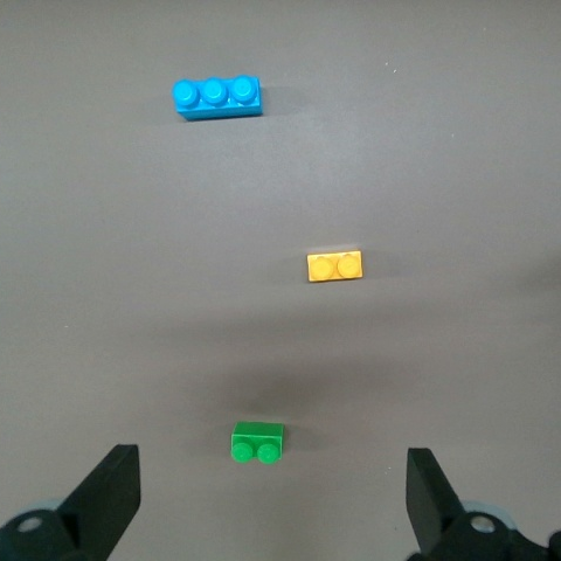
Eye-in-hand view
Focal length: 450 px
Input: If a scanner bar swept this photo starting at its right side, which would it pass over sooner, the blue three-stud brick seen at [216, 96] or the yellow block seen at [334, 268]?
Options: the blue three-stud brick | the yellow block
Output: the yellow block
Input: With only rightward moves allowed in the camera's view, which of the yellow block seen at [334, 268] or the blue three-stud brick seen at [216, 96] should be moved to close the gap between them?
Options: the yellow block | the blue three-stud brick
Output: the blue three-stud brick
